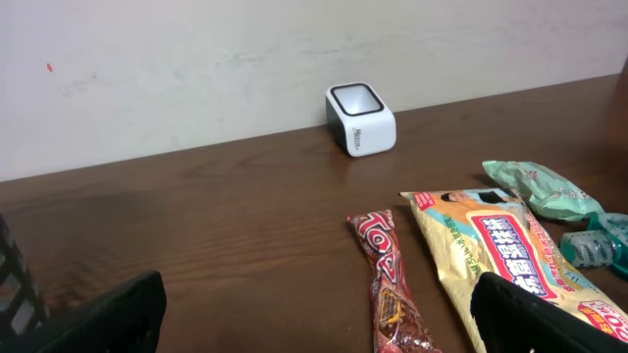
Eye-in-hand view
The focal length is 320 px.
Which is in closer range of the fingertips, the red snack packet seen at <402, 334> or the bottle seen at <594, 248>? The red snack packet.
